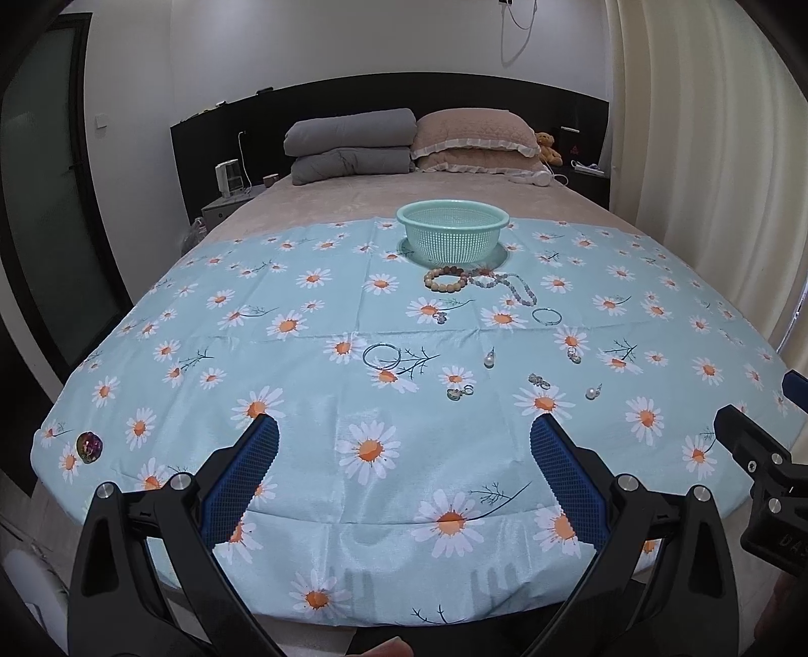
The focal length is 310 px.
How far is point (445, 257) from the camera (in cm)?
52.0
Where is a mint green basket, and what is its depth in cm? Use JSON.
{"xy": [447, 231], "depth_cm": 47.1}
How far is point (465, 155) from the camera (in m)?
1.37
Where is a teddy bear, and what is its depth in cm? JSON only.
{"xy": [548, 156], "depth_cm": 151.6}
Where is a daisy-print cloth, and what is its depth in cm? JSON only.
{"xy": [399, 498], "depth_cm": 23.3}
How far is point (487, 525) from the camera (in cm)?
21.2
